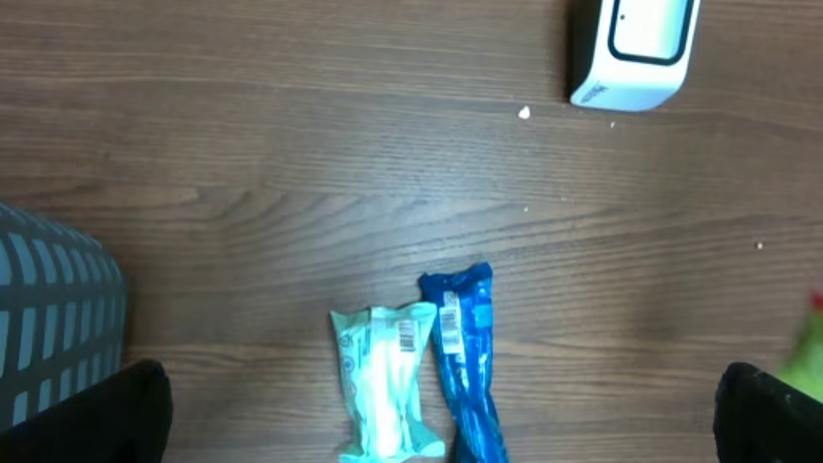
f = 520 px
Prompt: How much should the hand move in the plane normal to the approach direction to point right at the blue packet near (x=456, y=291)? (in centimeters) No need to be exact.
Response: 2cm to the right, 18cm down.

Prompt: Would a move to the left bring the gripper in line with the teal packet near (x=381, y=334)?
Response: Yep.

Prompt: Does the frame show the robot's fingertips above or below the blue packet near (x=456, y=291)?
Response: Below.

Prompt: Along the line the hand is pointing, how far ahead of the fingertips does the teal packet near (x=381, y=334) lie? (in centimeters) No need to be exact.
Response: 24cm.

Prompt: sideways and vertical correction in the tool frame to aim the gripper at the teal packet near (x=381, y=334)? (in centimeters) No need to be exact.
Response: 4cm to the left, 19cm down.

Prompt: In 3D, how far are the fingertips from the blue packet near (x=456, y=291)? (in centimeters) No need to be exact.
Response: 33cm.

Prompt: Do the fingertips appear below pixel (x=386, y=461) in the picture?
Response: Nope.

